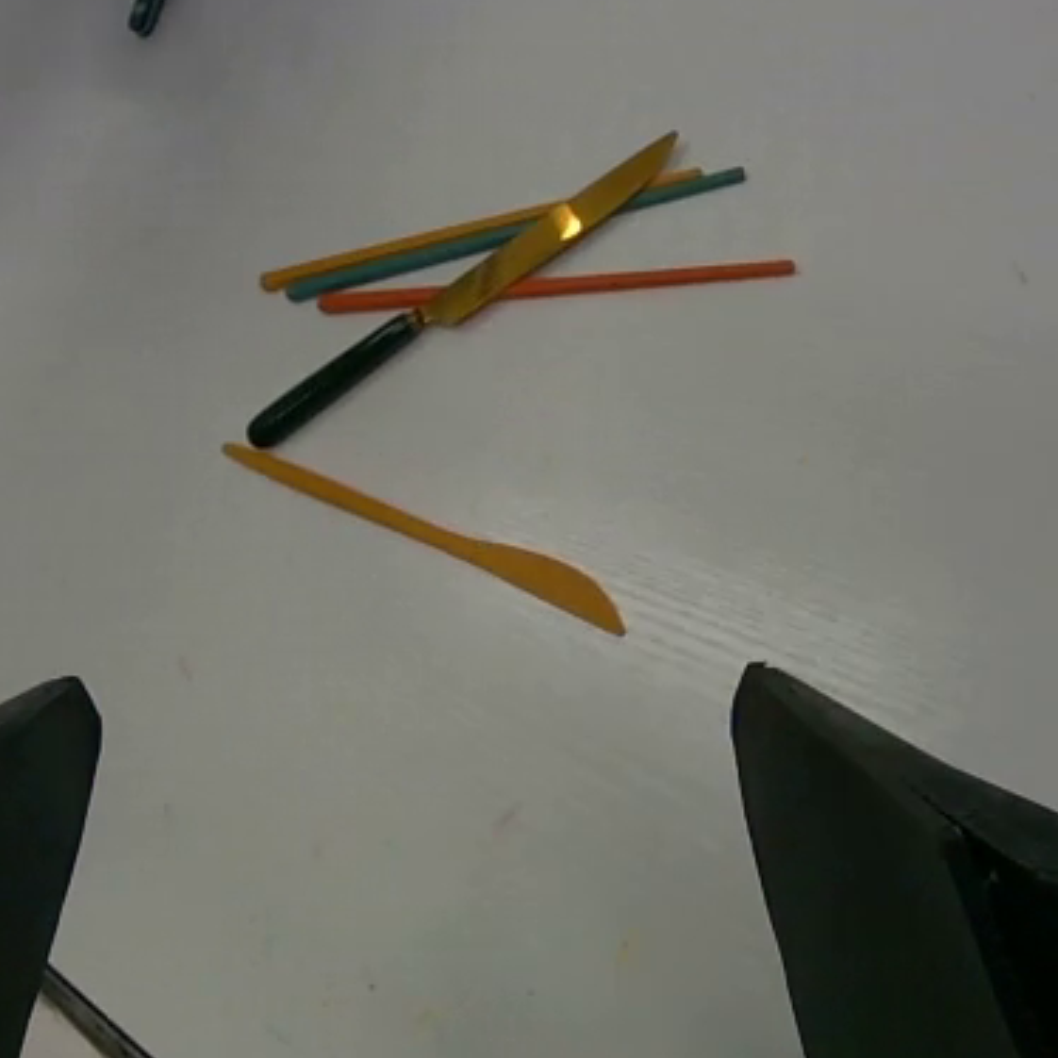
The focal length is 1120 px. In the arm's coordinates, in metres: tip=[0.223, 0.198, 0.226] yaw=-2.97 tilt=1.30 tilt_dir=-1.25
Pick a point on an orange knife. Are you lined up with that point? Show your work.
Orange knife: at (425, 538)
Going straight down, the gripper lands at: (782, 858)
Gap right in the picture ≈ -0.110 m
Gap up in the picture ≈ 0.117 m
Picture right, in the arm's axes = (cos(yaw), sin(yaw)) = (cos(-2.97), sin(-2.97)) = (-0.985, -0.171)
Picture up, in the arm's axes = (-sin(yaw), cos(yaw)) = (0.171, -0.985)
Move = gap right * picture right + gap up * picture up = -0.110 * (-0.985, -0.171) + 0.117 * (0.171, -0.985) = (0.128, -0.096) m
Target = tip + move = (0.223, 0.198) + (0.128, -0.096) = (0.351, 0.102) m
Length of the move = sqrt(0.128^2 + (-0.096)^2) = 0.160 m
Lined up (within 0.02 m)? 0.160 >= 0.02, so no
